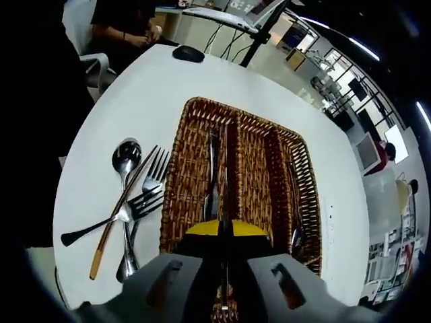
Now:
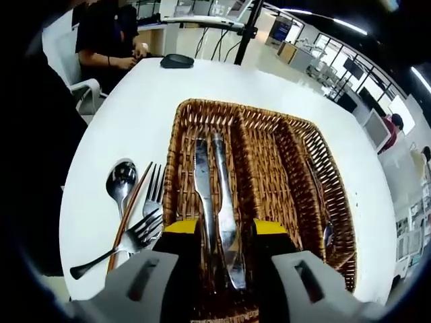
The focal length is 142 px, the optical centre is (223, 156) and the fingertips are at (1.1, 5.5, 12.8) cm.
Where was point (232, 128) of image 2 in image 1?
[229, 128]
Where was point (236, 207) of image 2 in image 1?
[221, 195]
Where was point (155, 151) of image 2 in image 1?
[160, 136]
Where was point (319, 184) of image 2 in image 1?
[297, 190]
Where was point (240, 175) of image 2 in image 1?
[229, 169]
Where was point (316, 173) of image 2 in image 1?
[296, 180]
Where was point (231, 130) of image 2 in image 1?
[228, 130]
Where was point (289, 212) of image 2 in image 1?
[265, 208]
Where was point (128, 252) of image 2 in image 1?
[124, 221]
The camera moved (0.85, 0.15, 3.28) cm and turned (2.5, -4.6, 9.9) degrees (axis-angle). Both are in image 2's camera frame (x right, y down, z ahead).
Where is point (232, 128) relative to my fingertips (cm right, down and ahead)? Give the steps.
Same point in image 1: (229, 128)
Lens distortion: small
Corrected for the turn = (229, 128) rotated by (-2.5, 4.6, -9.9) degrees = (236, 133)
Disparity in y = 133 - 128 = 5 px, too small to triangulate
Depth by eye ≈ 22.0 cm
Right of the camera = (x - centre x) × depth / focal length = (232 - 223) × 22.0 / 142 = 1.4 cm
Down from the camera = (y - centre y) × depth / focal length = (128 - 156) × 22.0 / 142 = -4.3 cm
Offset = (right, down, depth) - fingertips = (1.4, -4.3, 22.0) - (1.1, 5.5, 12.8) = (0.3, -9.8, 9.2) cm
Between the fingers? no
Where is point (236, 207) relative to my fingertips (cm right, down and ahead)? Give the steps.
Same point in image 1: (221, 195)
Lens distortion: small
Corrected for the turn = (221, 195) rotated by (-2.5, 4.6, -9.9) degrees = (240, 201)
Disparity in y = 201 - 207 = -6 px, too small to triangulate
Depth by eye ≈ 16.5 cm
Right of the camera ≈ 1.5 cm
Down from the camera ≈ 6.2 cm
Offset = (right, down, depth) - fingertips = (1.5, 6.2, 16.5) - (1.1, 5.5, 12.8) = (0.4, 0.7, 3.7) cm
Between the fingers? no
